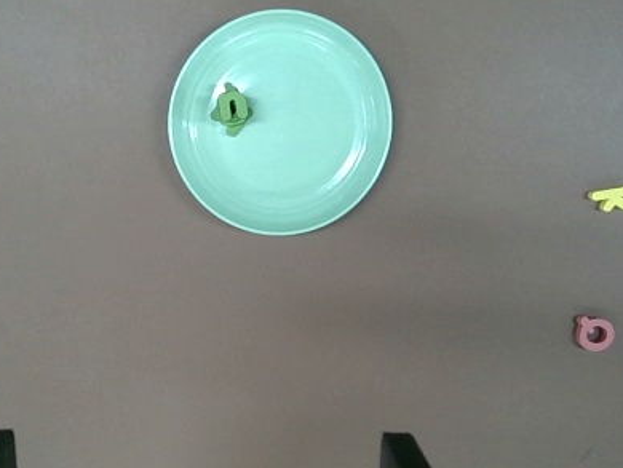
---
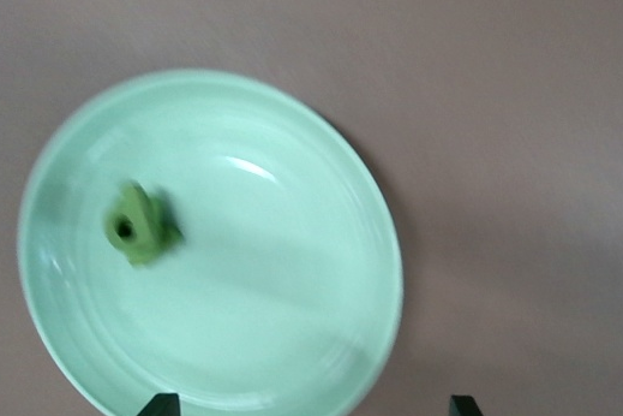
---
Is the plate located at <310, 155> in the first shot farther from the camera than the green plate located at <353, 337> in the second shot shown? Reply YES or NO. YES
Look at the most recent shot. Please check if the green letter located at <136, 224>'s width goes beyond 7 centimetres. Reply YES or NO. NO
